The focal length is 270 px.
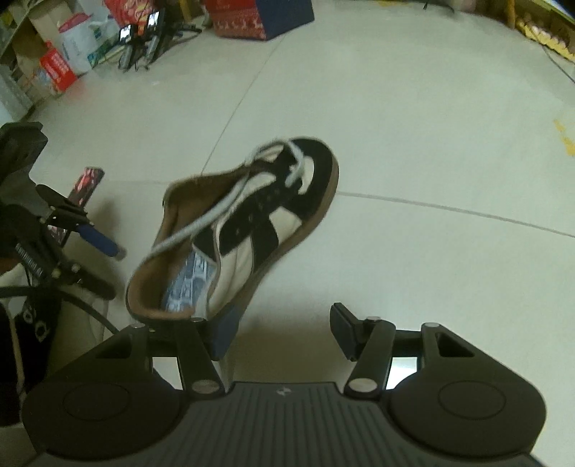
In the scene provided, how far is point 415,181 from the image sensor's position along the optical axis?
267 millimetres

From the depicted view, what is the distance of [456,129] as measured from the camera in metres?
0.290

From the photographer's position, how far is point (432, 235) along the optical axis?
23.7 centimetres

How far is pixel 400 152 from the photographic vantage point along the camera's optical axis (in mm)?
288

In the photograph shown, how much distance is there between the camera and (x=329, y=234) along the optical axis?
0.852 feet

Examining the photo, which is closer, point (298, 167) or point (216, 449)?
point (216, 449)

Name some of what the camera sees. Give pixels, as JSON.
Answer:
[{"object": "black cable", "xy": [72, 301]}]

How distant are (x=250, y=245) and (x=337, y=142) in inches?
6.82

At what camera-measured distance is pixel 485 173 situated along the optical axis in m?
0.253

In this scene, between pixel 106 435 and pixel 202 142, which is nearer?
pixel 106 435

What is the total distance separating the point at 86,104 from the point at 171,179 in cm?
74.0

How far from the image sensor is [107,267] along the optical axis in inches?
11.82

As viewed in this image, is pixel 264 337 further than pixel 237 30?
No

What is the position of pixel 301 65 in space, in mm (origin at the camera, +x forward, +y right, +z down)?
(420, 33, -332)

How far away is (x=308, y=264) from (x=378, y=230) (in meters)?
0.077

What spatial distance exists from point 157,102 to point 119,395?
590 millimetres

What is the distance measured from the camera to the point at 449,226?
0.237m

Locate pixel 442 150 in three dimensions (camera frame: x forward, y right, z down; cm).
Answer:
(27.8, 19.9, -11.6)
